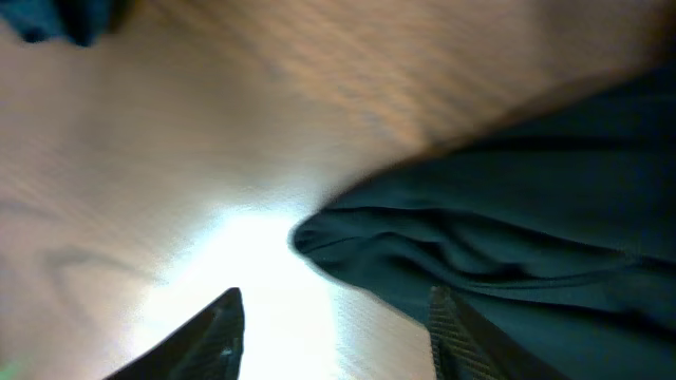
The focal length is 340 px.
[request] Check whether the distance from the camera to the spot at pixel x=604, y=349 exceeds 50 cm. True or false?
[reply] False
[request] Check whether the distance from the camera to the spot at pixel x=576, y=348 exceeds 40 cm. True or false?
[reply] False
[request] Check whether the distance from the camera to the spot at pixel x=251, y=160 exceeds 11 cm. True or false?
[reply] True
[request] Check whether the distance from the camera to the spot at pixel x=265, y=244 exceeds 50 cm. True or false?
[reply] False
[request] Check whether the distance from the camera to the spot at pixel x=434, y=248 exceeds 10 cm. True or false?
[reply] True
